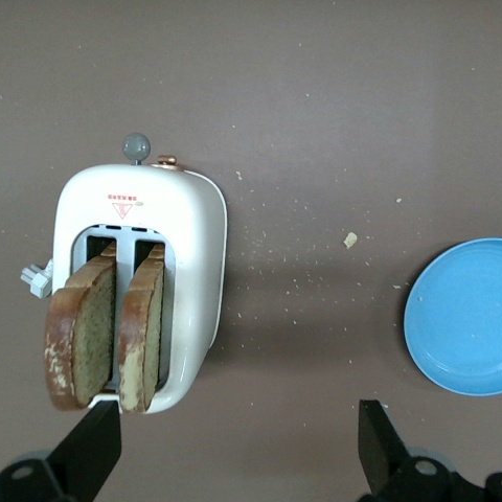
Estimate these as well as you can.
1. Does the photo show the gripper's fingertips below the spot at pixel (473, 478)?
No.
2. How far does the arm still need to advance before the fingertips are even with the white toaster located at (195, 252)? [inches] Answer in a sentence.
The axial distance from the jaws to the white toaster located at (195, 252) is 7.3 inches.
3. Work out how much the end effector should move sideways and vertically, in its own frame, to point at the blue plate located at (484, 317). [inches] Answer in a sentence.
The alignment correction needed for the blue plate located at (484, 317) in gripper coordinates is 11.2 inches right and 1.8 inches down.
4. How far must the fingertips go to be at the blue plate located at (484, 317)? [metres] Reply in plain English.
Straight-line range from the fingertips to the blue plate located at (484, 317): 0.444 metres.
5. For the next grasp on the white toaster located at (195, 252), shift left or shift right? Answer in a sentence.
From the hand's current position, the white toaster located at (195, 252) is to the left.
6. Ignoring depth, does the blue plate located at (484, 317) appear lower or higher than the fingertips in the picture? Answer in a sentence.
The blue plate located at (484, 317) is higher in the picture.
